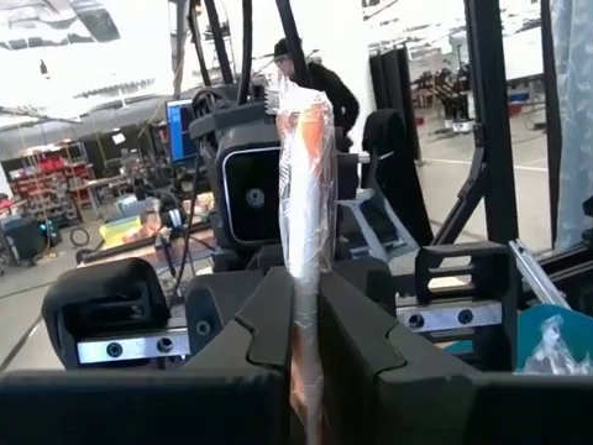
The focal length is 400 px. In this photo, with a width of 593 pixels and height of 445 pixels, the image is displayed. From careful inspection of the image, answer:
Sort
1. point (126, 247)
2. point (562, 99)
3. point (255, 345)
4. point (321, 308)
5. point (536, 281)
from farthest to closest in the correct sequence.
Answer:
1. point (562, 99)
2. point (126, 247)
3. point (536, 281)
4. point (321, 308)
5. point (255, 345)

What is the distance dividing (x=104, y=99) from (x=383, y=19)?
141.92 inches

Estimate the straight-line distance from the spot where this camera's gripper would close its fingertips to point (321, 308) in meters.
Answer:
0.016

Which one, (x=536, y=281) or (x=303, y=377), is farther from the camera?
(x=536, y=281)

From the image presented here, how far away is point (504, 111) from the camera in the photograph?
577mm

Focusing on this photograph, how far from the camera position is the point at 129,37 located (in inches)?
173.46

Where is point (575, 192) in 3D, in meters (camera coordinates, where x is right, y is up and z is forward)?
(1.473, 0.160, 2.221)

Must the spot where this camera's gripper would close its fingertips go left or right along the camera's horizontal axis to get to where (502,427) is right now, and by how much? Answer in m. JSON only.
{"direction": "right", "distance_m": 0.017}

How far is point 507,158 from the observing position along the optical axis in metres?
0.595

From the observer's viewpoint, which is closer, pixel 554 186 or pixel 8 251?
pixel 554 186

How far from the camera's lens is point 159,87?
186.19 inches

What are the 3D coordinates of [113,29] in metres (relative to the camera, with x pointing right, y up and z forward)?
(-2.031, 2.139, 4.269)

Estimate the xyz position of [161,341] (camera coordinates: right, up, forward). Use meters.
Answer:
(-0.056, -0.049, 0.160)

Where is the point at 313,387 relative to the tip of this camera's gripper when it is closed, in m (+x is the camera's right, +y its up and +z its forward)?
(0.002, -0.019, -0.014)

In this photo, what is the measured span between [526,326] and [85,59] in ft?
16.571

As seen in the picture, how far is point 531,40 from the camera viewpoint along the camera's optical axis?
4.924 m

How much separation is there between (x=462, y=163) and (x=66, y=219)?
5.020 metres

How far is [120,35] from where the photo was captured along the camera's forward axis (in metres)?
4.369

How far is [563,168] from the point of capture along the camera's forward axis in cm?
224.8

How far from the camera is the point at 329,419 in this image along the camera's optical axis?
9.3 centimetres

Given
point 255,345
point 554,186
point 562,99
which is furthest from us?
point 554,186

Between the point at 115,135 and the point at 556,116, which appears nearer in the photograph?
the point at 556,116

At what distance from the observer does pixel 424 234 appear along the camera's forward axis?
6.871 ft

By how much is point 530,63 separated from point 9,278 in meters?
6.722

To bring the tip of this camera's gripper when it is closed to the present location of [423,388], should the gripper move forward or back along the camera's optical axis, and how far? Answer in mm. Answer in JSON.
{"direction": "back", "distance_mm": 58}

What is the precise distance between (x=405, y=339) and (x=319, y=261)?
0.041 metres

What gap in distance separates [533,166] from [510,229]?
4187 mm
